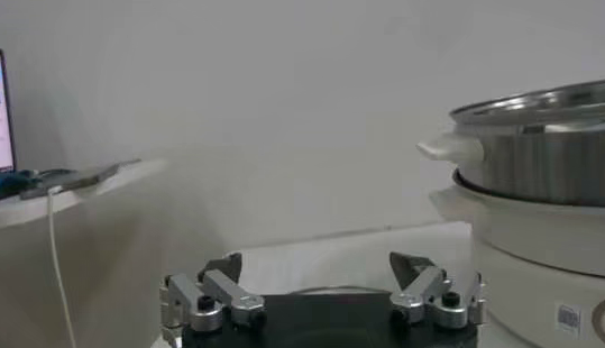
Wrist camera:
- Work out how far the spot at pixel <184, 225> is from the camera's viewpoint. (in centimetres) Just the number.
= 78.3
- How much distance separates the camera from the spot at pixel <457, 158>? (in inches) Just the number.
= 13.7
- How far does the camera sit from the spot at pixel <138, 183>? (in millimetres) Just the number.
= 780
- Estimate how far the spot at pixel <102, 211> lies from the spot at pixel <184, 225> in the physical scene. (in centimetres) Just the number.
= 19.3
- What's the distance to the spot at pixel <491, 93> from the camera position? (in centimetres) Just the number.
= 65.1
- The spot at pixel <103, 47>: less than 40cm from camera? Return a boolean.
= False
